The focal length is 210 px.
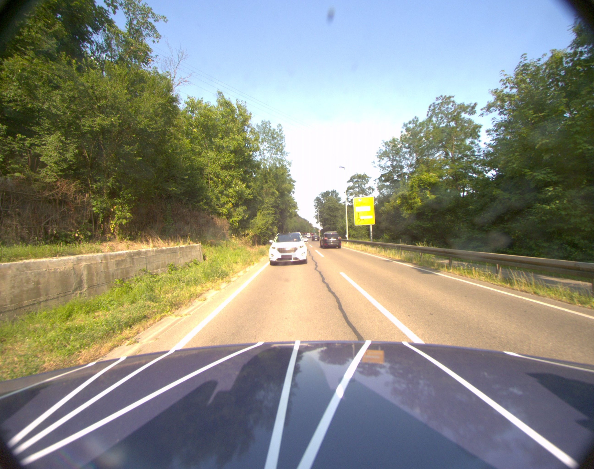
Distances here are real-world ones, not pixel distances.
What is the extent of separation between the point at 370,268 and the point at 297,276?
3.63m

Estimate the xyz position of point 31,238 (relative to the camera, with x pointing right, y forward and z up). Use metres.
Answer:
(-7.06, 5.51, -0.03)

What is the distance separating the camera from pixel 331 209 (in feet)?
260

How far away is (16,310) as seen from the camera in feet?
11.4

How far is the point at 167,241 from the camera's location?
32.9 feet

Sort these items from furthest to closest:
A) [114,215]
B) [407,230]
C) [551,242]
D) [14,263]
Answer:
[407,230] → [551,242] → [114,215] → [14,263]

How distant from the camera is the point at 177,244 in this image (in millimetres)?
8634

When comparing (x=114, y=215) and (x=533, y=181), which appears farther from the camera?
(x=533, y=181)

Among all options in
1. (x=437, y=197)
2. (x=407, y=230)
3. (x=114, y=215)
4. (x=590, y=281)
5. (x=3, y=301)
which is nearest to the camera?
(x=3, y=301)

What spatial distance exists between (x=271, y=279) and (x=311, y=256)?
7468 millimetres

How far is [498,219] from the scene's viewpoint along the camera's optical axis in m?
9.81

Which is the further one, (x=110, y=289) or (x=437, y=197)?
(x=437, y=197)

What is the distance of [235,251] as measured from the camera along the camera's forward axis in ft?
50.5

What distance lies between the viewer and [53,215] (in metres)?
5.88

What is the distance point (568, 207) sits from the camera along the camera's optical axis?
22.7ft

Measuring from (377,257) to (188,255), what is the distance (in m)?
10.8

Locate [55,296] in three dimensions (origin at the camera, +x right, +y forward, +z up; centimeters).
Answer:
(-466, 401, -115)

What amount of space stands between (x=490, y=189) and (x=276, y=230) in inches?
942

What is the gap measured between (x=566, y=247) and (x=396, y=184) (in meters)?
28.6

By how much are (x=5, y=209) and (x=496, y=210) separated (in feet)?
57.5

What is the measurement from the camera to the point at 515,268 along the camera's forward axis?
5637mm

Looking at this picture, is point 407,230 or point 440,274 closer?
point 440,274

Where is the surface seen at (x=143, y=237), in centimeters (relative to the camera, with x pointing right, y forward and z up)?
(-630, 849, -3)
